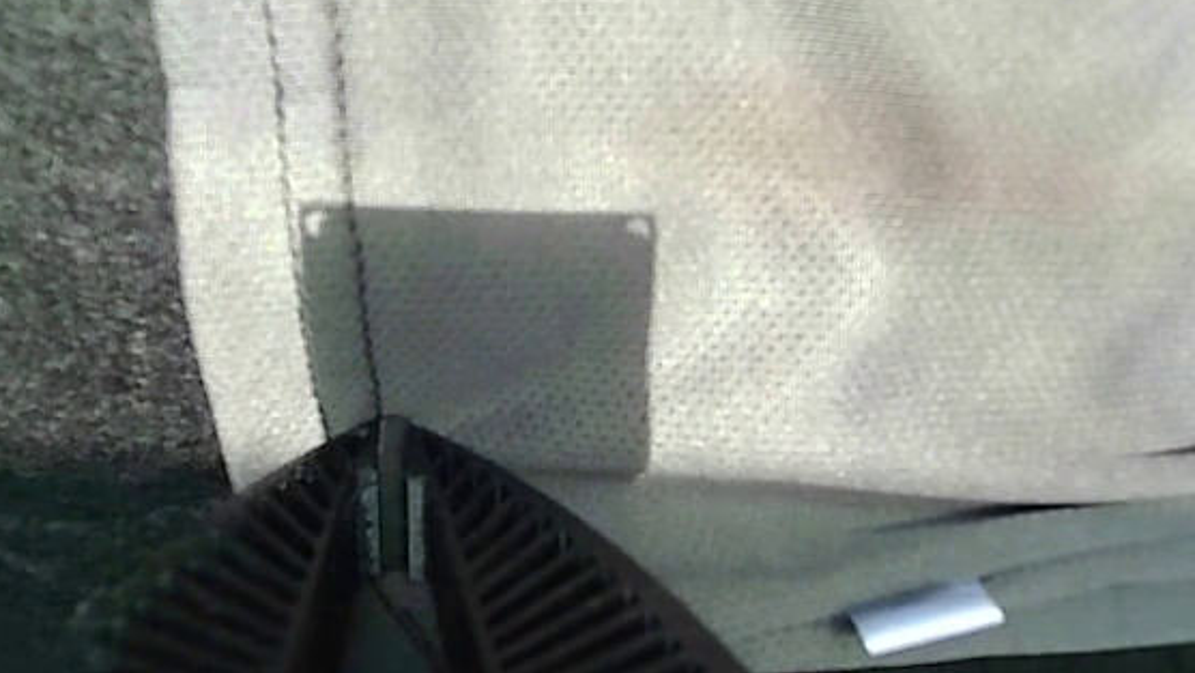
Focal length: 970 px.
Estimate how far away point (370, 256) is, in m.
0.116
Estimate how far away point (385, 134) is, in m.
0.114
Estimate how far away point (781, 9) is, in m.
0.116
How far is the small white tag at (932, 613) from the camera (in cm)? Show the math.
Actual size ≈ 2.0 cm
Edge pixels: (858, 633), (991, 599)
Size in pixels = √((991 - 858)² + (633 - 599)²) = 137 px
Depth = focal length · actual size / size in pixels = 970 · 2.0 / 137 = 14.2 cm
